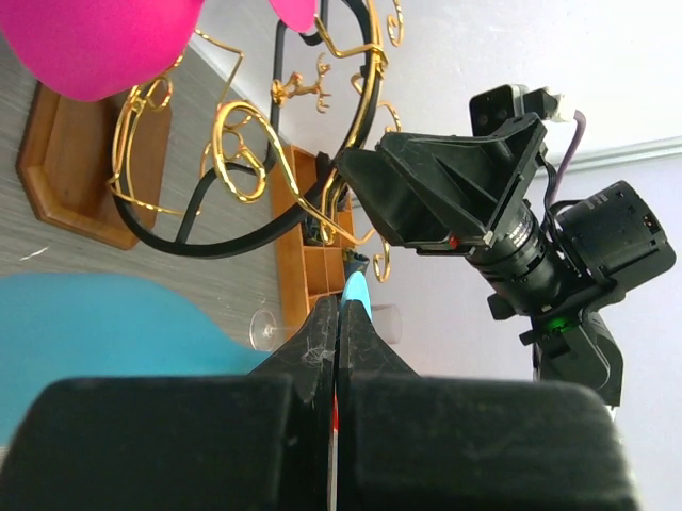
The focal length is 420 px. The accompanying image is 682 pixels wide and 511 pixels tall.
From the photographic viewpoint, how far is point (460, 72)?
64.9 centimetres

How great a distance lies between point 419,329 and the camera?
3.074ft

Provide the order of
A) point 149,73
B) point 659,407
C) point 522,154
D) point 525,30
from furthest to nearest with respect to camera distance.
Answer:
point 659,407 > point 525,30 > point 522,154 > point 149,73

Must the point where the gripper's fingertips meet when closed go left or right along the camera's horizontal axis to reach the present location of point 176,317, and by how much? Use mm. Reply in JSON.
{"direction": "left", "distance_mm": 67}

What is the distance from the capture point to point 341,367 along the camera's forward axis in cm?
8.4

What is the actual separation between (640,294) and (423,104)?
21.67 inches

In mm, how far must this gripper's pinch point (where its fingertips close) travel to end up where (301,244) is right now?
540

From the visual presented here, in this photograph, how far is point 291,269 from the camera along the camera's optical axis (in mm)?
691

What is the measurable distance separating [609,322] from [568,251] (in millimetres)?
609

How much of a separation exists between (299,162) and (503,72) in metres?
0.369

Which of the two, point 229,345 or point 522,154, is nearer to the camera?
point 229,345

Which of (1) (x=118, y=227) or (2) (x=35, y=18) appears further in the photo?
(1) (x=118, y=227)

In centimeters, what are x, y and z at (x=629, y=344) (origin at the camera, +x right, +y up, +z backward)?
(54.2, -16.4, -77.7)

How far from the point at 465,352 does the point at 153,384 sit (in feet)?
3.018

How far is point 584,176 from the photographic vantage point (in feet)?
2.907

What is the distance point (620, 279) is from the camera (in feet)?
0.997

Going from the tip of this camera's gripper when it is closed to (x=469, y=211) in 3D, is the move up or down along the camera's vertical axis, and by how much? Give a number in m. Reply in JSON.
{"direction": "up", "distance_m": 0.045}

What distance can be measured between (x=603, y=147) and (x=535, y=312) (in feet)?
2.321

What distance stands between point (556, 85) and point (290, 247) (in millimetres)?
511

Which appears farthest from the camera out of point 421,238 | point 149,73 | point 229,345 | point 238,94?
point 238,94

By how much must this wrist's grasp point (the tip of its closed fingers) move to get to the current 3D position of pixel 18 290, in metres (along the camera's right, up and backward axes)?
(-0.135, 0.003, -0.026)

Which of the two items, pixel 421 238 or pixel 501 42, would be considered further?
pixel 501 42

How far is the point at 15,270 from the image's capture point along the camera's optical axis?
326 millimetres

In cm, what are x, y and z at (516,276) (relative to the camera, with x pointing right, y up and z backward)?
(13.1, -1.4, -31.2)

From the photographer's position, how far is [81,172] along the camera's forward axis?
0.373 m

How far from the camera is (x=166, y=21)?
0.220 m

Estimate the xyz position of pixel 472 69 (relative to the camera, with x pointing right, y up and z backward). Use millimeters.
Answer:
(203, 291, -641)
